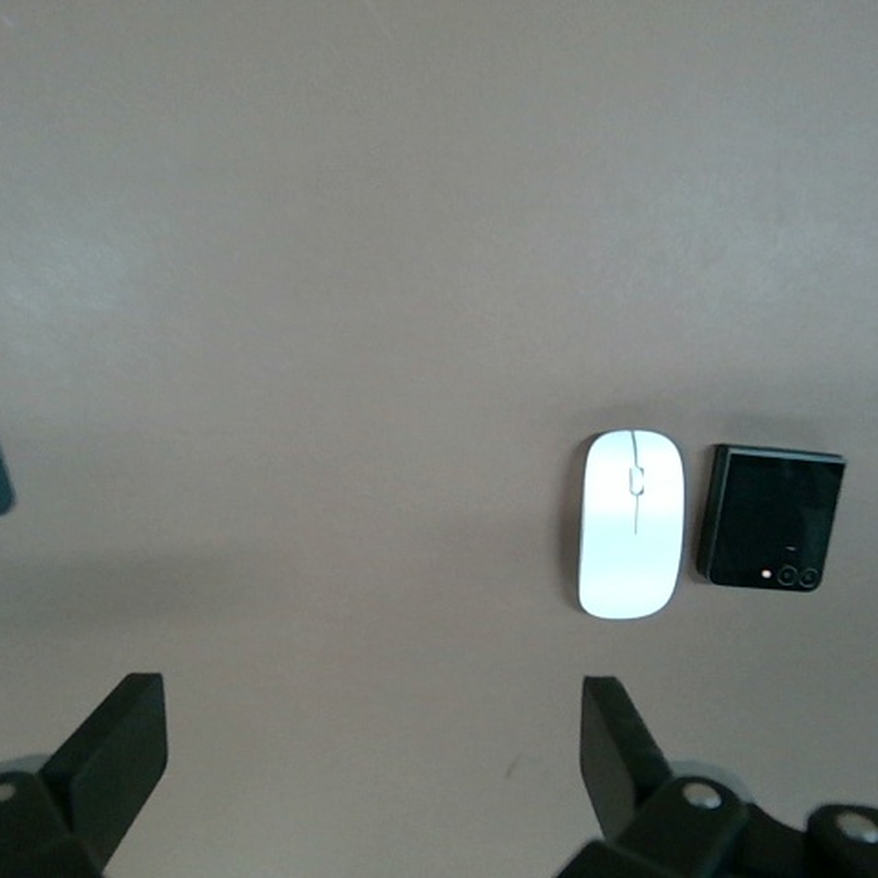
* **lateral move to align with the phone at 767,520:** 217 millimeters right.
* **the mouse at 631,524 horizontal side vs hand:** Right.
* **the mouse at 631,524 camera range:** 401 millimeters.
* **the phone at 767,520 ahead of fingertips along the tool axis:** 255 millimeters.
